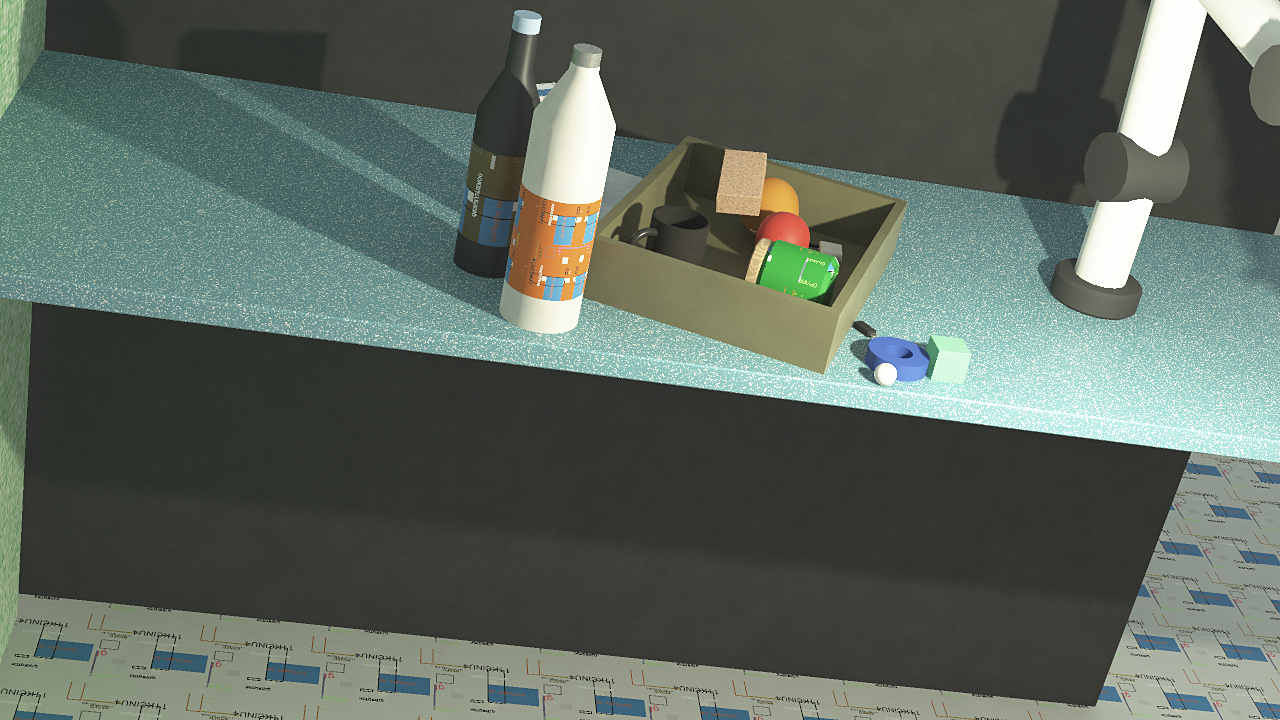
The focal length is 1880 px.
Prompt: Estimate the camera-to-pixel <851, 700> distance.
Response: 3.15 meters

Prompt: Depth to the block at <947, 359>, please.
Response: 2.11 meters

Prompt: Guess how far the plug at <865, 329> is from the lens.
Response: 2.19 meters

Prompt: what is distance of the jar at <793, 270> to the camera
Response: 2.13 meters

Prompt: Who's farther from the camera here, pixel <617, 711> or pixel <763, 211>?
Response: Pixel <617, 711>

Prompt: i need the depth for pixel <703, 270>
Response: 2.08 meters

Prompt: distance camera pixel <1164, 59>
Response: 2.25 meters

